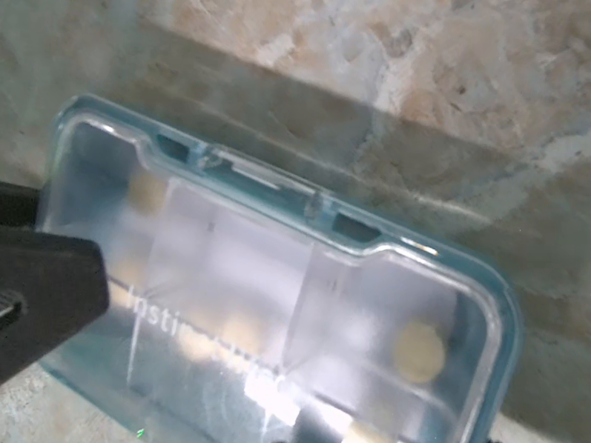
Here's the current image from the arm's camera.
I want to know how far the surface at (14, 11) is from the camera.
Seen from the camera, the surface at (14, 11) lies at a depth of 16.6 cm.

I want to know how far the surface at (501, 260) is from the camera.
Seen from the camera, the surface at (501, 260) lies at a depth of 10.3 cm.

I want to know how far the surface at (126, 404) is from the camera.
Seen from the camera, the surface at (126, 404) lies at a depth of 13.1 cm.

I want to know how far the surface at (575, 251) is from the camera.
Seen from the camera, the surface at (575, 251) lies at a depth of 9.6 cm.

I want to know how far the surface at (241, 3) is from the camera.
Seen from the camera, the surface at (241, 3) lies at a depth of 12.6 cm.

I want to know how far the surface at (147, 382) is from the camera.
Seen from the camera, the surface at (147, 382) lies at a depth of 13.0 cm.

